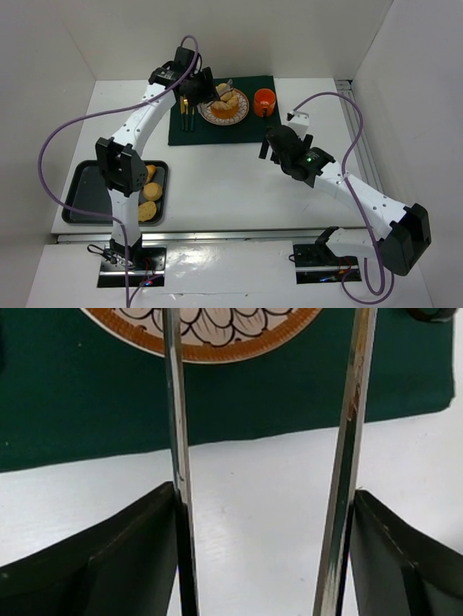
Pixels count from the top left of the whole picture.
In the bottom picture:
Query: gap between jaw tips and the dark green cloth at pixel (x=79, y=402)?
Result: 0.201m.
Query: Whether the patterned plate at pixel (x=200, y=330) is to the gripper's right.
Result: No.
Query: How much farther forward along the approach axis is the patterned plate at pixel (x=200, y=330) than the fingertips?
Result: 0.170m.
